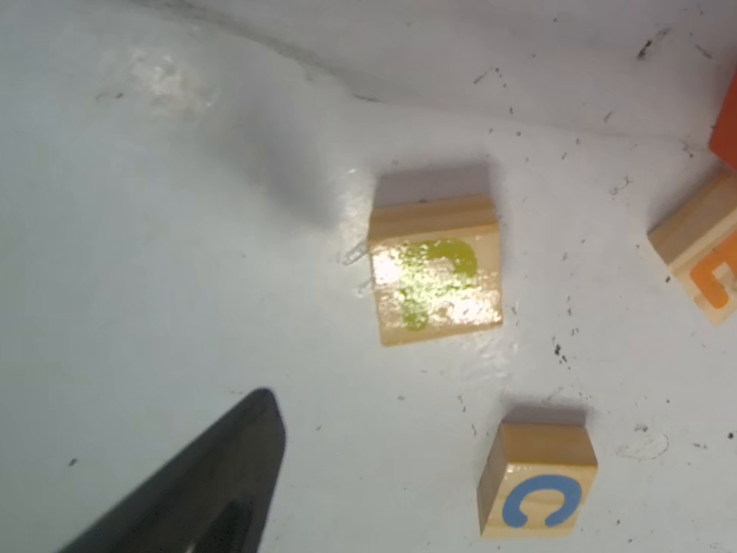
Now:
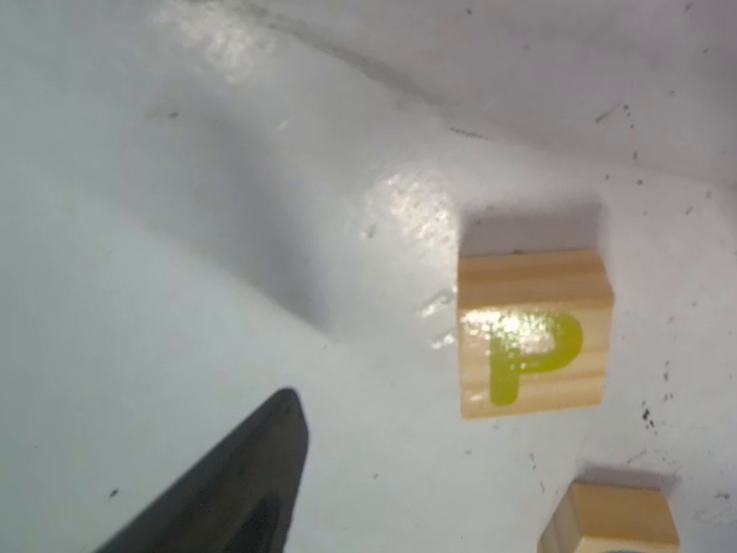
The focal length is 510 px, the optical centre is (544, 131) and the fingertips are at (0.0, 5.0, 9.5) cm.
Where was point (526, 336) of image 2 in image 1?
[430, 269]
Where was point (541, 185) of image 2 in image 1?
[436, 141]
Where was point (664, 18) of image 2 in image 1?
out of view
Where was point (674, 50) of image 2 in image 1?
[530, 21]
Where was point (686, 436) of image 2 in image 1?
[597, 369]
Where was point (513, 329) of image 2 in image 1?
[418, 265]
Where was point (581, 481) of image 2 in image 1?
[508, 421]
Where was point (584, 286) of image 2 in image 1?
[474, 219]
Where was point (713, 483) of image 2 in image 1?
[630, 415]
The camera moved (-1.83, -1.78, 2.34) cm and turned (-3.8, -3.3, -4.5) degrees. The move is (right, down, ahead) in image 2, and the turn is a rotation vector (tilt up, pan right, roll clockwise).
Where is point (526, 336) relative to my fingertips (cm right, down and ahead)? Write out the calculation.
Same point in image 1: (430, 269)
Lens distortion: small
Corrected for the turn = (430, 269) rotated by (3.8, 3.3, 4.5) degrees = (453, 224)
Shift in y = 224 - 336 = -112 px
Pixels from centre = 224 - 131 = 93 px
Depth = (focal length * move down - pixels from centre * move ahead) / shift = (510 * (-1.78) - 93 * 2.34) / (-112) = (-907.8 - 217.62) / (-112) = -1125.42 / (-112) = 10.0 cm
Right of the camera: about -0.4 cm
Down from the camera: about 3.8 cm
From the fingertips = (right, down, depth) - fingertips = (-0.4, 3.8, 10.0) - (0.0, 5.0, 9.5) = (-0.4, -1.2, 0.5) cm
If I closed now, would that point be between the fingertips? maybe
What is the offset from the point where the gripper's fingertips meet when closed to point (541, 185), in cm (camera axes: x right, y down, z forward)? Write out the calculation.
Same point in image 1: (436, 141)
Lens distortion: small
Corrected for the turn = (436, 141) rotated by (3.8, 3.3, 4.5) degrees = (467, 100)
Shift in y = 100 - 185 = -85 px
Pixels from centre = 100 - 131 = -31 px
Depth = (focal length * move down - pixels from centre * move ahead) / shift = (510 * (-1.78) - (-31) * 2.34) / (-85) = (-907.8 - (-72.54)) / (-85) = -835.26 / (-85) = 9.8 cm
Right of the camera = (x - centre x) * depth / focal length = (541 - 544) * 9.8 / 510 = -0.1 cm
Down from the camera = (y - centre y) * depth / focal length = (185 - 131) * 9.8 / 510 = 1.0 cm
From the fingertips = (right, down, depth) - fingertips = (-0.1, 1.0, 9.8) - (0.0, 5.0, 9.5) = (-0.1, -4.0, 0.3) cm
If I closed now, would that point be between the fingertips? no
